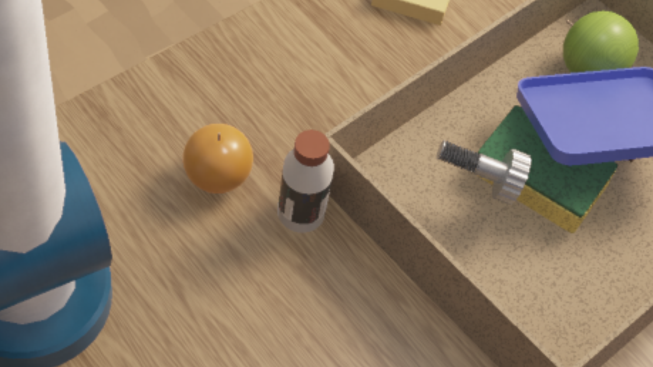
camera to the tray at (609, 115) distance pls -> ~1.180 metres
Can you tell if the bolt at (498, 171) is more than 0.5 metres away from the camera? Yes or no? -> yes
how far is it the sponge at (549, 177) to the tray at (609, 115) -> ~0.086 metres
